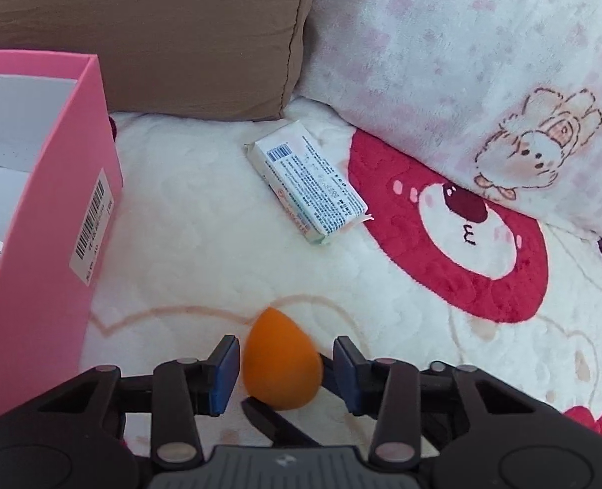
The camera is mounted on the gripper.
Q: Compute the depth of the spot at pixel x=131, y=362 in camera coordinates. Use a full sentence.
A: The spot at pixel x=131, y=362 appears at a camera distance of 17.6cm.
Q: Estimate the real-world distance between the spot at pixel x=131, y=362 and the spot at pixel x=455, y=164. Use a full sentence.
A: The estimated distance from the spot at pixel x=455, y=164 to the spot at pixel x=131, y=362 is 27.4cm.
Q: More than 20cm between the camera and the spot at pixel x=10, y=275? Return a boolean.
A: false
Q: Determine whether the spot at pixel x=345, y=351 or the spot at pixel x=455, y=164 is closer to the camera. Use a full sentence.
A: Between the spot at pixel x=345, y=351 and the spot at pixel x=455, y=164, the one closer to the camera is the spot at pixel x=345, y=351.
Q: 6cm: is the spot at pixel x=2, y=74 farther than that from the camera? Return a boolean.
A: true
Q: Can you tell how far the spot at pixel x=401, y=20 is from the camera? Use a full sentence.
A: The z-distance from the camera to the spot at pixel x=401, y=20 is 19.4cm.
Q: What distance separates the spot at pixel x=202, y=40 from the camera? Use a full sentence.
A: The distance from the camera to the spot at pixel x=202, y=40 is 18.3cm.
